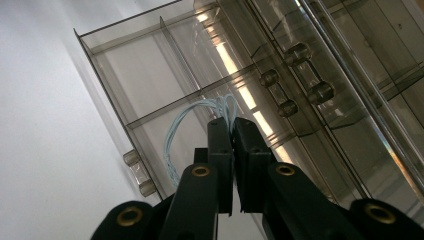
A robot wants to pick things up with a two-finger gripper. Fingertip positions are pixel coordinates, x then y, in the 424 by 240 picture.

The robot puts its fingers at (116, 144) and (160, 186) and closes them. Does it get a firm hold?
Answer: No

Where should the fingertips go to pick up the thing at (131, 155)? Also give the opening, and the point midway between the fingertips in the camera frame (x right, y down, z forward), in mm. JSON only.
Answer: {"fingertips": [[107, 169], [160, 147]], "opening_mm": 42, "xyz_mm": [-60, 30, 170]}

